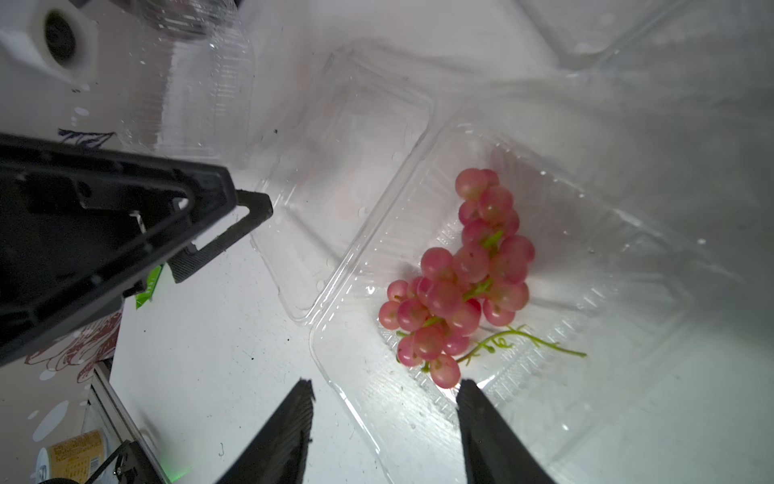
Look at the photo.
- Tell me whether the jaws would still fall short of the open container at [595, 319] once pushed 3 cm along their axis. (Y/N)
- Y
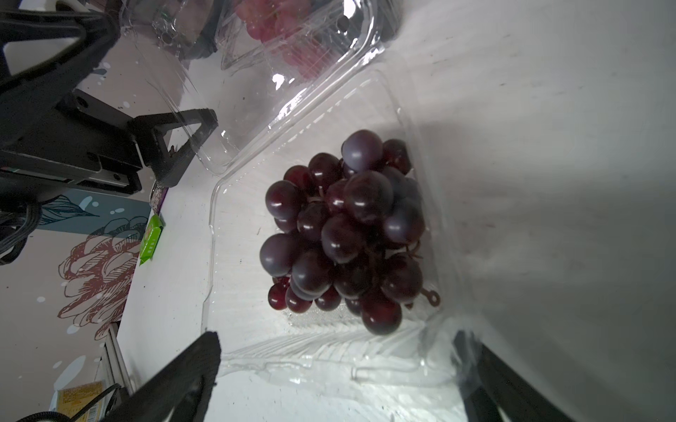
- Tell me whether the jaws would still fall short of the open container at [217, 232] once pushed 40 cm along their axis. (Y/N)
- N
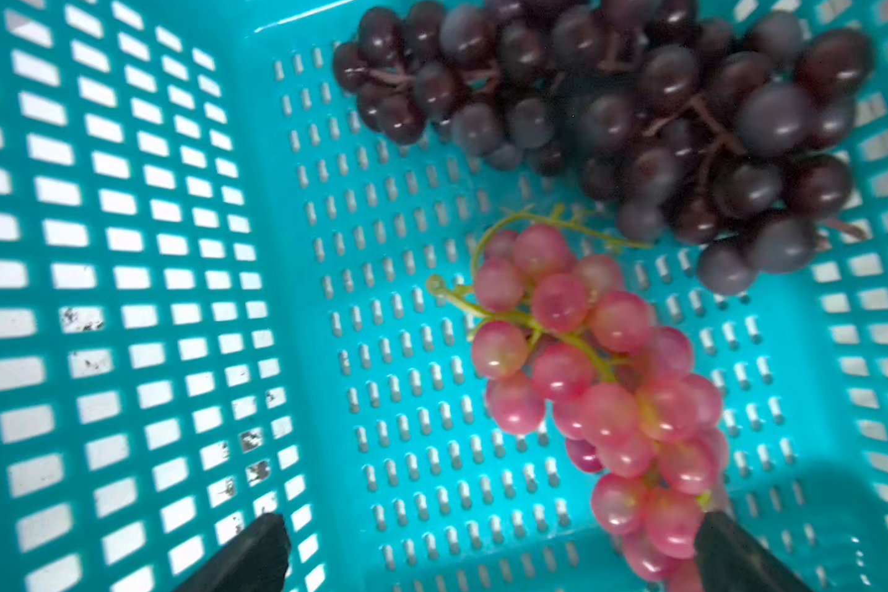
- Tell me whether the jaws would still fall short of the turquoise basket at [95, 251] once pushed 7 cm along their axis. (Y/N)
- N
